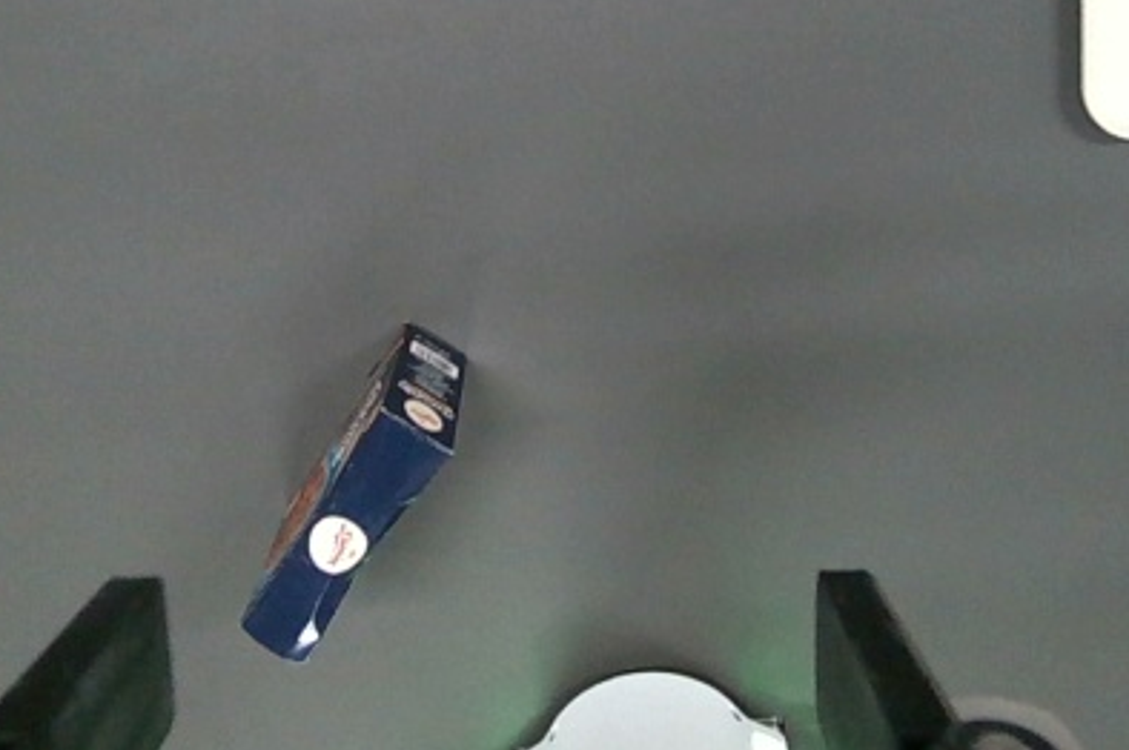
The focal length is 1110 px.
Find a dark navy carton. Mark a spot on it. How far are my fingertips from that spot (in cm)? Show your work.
Where the fingertips would meet: at (481, 574), depth ≈ 16.3 cm
Dark navy carton: at (394, 445), depth ≈ 55.8 cm
Forward = object depth - fingertip depth = 55.8 - 16.3 = 39.5 cm
Right of the fingertips ≈ -7.3 cm
Down from the fingertips ≈ 6.1 cm
Distance = √(forward² + right² + down²) = √(39.5² + (-7.3)² + 6.1²) = 40.6 cm
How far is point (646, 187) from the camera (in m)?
0.651
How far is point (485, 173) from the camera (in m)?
0.648
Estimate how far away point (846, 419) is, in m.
0.694
